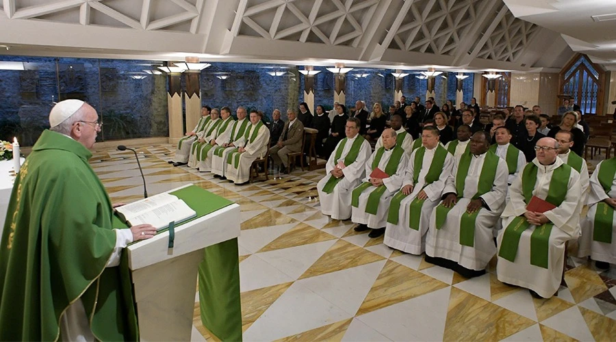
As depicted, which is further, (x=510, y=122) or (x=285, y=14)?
(x=285, y=14)

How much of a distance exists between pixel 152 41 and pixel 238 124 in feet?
7.74

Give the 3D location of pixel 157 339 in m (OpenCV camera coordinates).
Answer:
(-0.87, 0.98, 2.69)

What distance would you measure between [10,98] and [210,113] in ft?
20.5

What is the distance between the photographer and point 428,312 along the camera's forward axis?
389cm

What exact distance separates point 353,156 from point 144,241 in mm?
4623

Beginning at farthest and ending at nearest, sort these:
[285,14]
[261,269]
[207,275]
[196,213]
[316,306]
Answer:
[285,14]
[261,269]
[316,306]
[207,275]
[196,213]

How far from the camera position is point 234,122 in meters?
10.0

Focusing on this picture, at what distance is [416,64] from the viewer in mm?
15516

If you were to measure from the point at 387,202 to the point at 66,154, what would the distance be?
4.13 m

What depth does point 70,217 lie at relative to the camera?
6.82ft

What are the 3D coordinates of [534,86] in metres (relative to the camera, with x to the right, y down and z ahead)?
(10.33, -3.85, 21.08)

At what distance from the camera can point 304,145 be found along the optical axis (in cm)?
1020

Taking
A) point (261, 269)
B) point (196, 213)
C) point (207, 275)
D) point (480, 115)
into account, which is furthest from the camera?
point (480, 115)

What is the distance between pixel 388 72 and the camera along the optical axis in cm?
2112

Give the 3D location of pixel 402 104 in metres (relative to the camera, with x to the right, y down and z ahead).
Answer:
(3.12, -2.21, 15.34)

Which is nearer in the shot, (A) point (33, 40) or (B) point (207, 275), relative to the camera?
(B) point (207, 275)

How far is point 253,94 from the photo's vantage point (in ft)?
57.0

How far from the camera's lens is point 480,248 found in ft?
15.1

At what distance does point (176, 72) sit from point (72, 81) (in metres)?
3.07

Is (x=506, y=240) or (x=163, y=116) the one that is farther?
(x=163, y=116)

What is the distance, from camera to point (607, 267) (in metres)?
4.73

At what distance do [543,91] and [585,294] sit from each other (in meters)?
19.4
